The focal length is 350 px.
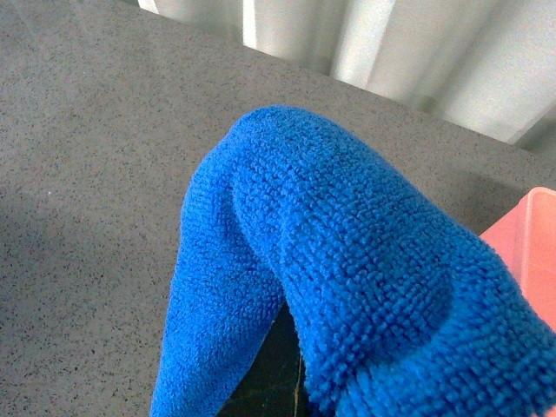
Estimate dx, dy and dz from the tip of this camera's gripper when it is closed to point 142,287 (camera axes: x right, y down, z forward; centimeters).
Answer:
(-13.7, 4.8, 22.5)

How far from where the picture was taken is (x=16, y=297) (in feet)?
1.034

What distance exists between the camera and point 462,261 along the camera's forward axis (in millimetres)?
68

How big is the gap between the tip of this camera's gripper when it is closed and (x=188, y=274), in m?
0.036

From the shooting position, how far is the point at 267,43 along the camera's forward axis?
0.461 metres

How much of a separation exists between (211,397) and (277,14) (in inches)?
17.23

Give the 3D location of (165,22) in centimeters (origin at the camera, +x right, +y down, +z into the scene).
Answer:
(-15.9, -26.9, 48.3)

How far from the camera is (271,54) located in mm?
474

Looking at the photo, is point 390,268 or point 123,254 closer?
point 390,268

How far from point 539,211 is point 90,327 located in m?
0.402

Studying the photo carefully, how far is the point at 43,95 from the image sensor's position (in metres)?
0.416

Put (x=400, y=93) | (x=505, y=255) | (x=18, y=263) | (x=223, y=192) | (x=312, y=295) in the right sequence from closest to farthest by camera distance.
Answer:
(x=312, y=295) < (x=223, y=192) < (x=505, y=255) < (x=18, y=263) < (x=400, y=93)

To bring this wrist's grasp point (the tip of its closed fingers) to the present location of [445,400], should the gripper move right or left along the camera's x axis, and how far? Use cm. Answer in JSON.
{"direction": "right", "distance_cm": 1.9}

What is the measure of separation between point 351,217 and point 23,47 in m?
0.559

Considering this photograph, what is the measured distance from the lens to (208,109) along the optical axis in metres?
0.420

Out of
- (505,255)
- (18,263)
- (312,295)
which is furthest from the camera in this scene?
(18,263)

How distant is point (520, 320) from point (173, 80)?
1.496 ft

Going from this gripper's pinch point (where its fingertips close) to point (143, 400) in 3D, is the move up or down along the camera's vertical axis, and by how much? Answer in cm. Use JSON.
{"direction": "down", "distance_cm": 13.5}

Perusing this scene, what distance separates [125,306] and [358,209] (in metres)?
0.306

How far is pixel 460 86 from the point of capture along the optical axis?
1.399 feet

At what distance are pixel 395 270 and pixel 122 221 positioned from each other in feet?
1.116

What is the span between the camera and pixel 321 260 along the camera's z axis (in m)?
0.066

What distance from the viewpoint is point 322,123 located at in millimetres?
88

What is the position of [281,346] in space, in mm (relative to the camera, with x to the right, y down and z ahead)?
(1, 27, 69)

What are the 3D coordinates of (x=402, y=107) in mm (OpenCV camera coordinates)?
(160, -135, 442)

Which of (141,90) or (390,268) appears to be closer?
(390,268)

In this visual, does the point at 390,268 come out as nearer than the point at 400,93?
Yes
